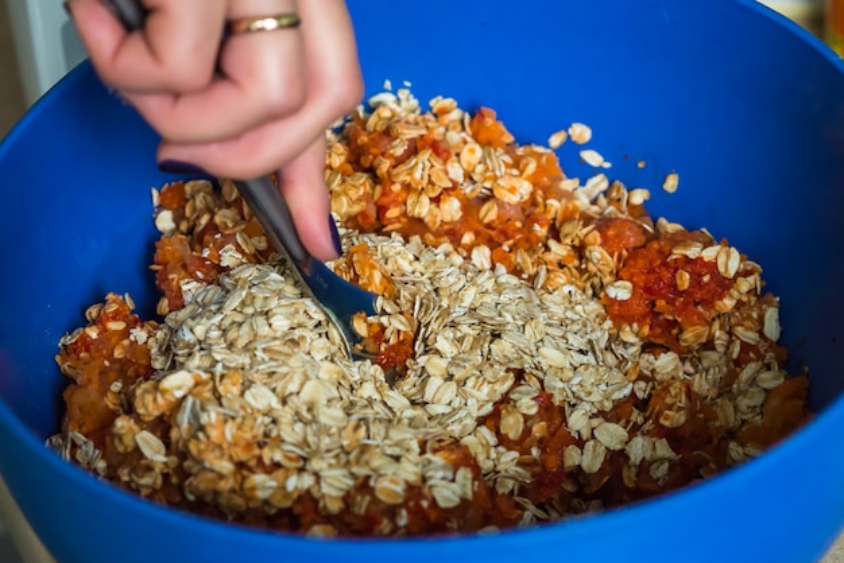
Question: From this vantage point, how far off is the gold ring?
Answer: 15 inches

